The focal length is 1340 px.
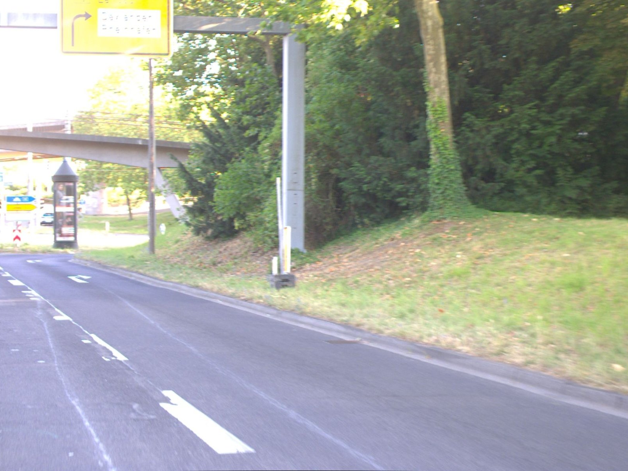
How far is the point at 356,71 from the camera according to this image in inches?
1424

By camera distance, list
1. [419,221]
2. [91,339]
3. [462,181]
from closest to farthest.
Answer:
[91,339], [462,181], [419,221]

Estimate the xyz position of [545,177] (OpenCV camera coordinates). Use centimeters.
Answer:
(524, -131, 3056)

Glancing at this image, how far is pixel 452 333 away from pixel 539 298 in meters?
2.51

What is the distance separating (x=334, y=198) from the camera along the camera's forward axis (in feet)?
111

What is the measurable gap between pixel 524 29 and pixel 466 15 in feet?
5.65

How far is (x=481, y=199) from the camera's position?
30.5m

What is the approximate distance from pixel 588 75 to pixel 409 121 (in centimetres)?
436

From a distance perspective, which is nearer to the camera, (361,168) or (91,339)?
(91,339)

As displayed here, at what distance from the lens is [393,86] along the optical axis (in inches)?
1233

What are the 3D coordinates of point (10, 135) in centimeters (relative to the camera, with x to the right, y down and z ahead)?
(-1603, -526, 7086)

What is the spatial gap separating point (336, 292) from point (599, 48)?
10.9 m

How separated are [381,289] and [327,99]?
12109 millimetres

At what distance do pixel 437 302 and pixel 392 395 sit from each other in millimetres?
8985

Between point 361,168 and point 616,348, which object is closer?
point 616,348

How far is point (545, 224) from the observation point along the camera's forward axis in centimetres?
2678

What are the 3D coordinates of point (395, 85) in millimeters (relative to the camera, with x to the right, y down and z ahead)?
(1897, -3450, 31238)

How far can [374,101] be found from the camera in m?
36.2

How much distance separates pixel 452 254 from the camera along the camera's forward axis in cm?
2575

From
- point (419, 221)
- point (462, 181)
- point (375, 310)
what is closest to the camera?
point (375, 310)

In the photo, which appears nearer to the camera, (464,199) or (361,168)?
(464,199)

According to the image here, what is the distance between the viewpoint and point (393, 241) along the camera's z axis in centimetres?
2948

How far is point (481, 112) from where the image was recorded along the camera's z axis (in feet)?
102
